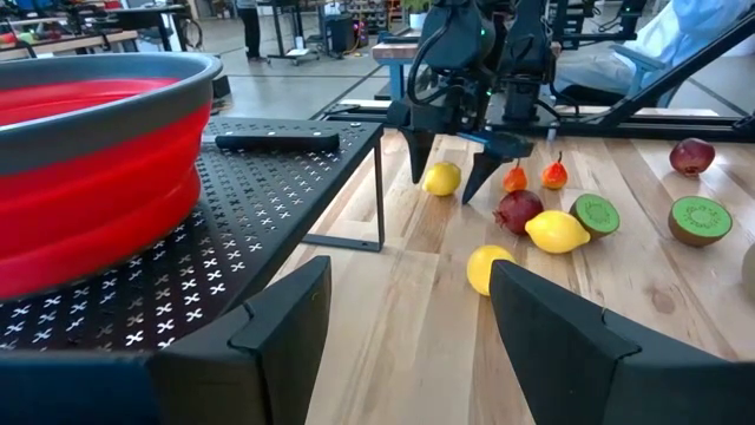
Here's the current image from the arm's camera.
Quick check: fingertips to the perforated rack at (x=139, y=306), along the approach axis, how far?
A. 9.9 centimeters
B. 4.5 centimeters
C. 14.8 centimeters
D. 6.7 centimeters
B

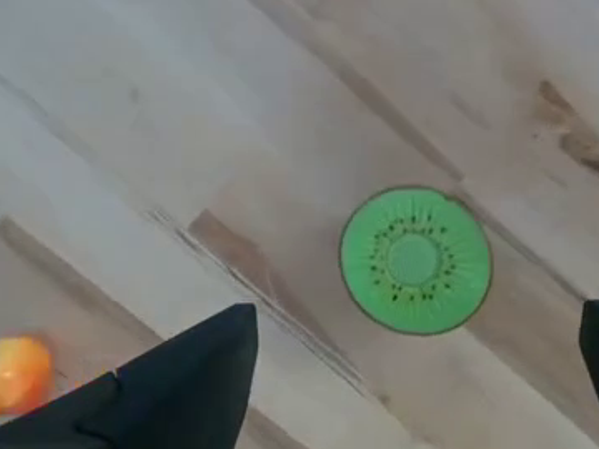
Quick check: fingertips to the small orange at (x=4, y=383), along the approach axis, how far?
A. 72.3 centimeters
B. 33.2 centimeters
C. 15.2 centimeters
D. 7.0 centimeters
D

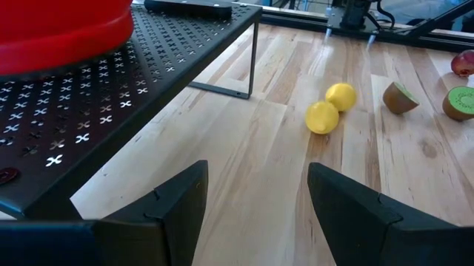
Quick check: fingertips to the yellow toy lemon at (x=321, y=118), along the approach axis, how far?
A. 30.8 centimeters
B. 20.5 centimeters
B

